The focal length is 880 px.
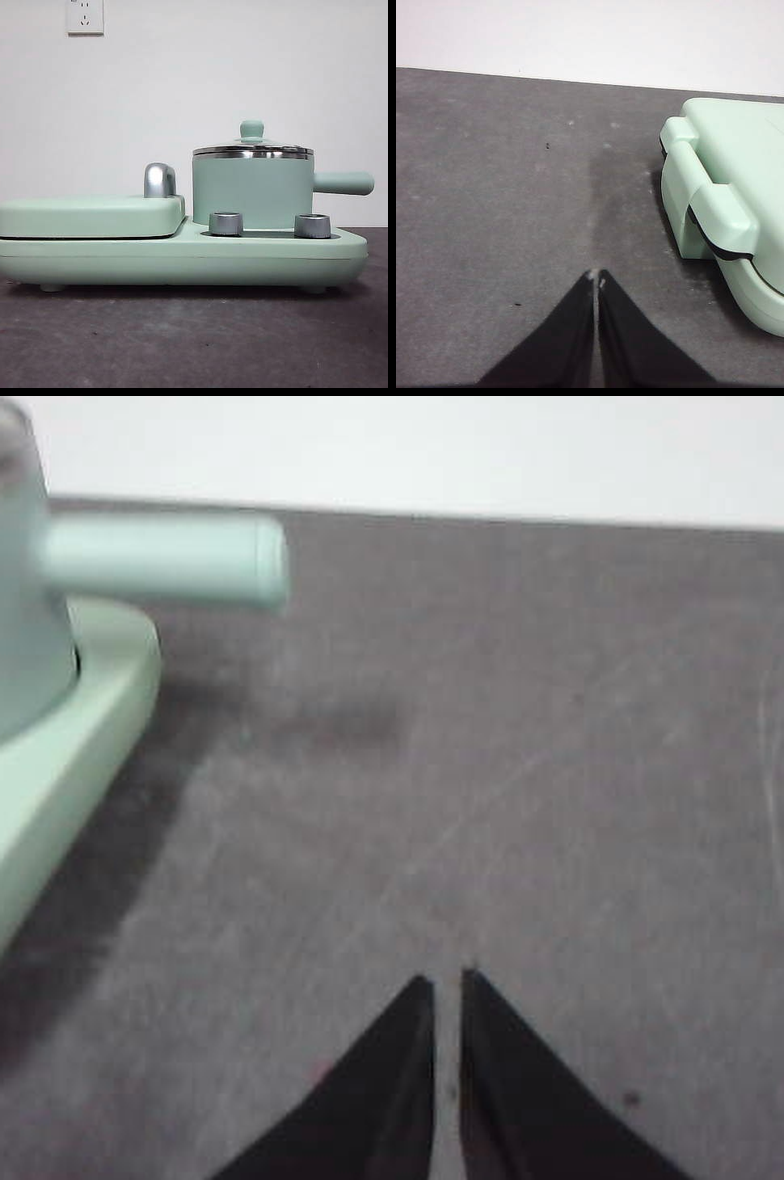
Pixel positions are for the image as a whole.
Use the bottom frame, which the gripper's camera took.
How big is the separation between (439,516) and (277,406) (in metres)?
0.143

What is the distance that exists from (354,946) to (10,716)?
5.50 inches

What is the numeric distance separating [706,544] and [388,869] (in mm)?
440

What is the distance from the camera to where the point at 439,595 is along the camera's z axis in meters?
0.560

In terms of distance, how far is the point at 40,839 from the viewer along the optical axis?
0.285 meters

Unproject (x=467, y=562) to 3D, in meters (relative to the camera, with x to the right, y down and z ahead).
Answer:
(0.052, -0.155, 0.607)

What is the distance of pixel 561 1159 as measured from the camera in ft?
0.249

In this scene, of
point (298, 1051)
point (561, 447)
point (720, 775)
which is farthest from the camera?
point (561, 447)

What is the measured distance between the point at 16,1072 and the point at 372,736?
0.215m

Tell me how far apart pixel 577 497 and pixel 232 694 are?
14.42 inches

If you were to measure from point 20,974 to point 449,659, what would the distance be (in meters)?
0.278

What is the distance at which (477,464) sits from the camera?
674 millimetres

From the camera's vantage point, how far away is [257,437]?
26.76 inches

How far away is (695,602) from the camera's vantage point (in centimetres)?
55.8

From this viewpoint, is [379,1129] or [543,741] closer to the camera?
[379,1129]

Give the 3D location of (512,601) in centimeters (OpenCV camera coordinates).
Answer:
(7.6, -11.9, 55.7)

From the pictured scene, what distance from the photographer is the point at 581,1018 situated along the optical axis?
281mm

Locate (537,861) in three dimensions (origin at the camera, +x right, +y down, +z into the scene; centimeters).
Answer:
(5.7, 2.9, 34.5)

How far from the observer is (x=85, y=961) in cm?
30.1

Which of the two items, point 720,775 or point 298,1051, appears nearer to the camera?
point 298,1051

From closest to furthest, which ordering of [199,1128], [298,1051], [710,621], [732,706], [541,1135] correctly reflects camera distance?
[541,1135] < [199,1128] < [298,1051] < [732,706] < [710,621]

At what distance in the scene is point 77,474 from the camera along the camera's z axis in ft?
2.321
